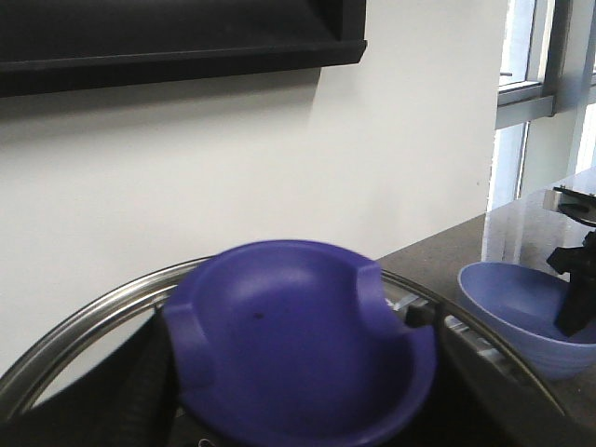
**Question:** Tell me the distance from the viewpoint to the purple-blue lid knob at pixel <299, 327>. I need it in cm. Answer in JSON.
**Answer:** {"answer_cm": 11.0}

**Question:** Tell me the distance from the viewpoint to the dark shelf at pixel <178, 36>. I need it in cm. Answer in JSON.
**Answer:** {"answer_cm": 38.3}

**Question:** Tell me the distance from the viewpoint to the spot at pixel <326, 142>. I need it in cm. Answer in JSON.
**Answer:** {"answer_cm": 56.3}

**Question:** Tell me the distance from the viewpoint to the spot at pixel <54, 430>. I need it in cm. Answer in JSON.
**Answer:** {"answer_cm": 6.5}

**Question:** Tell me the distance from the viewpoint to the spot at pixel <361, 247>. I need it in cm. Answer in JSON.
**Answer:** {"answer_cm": 65.4}

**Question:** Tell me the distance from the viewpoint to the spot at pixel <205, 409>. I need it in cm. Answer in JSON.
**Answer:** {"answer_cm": 8.5}

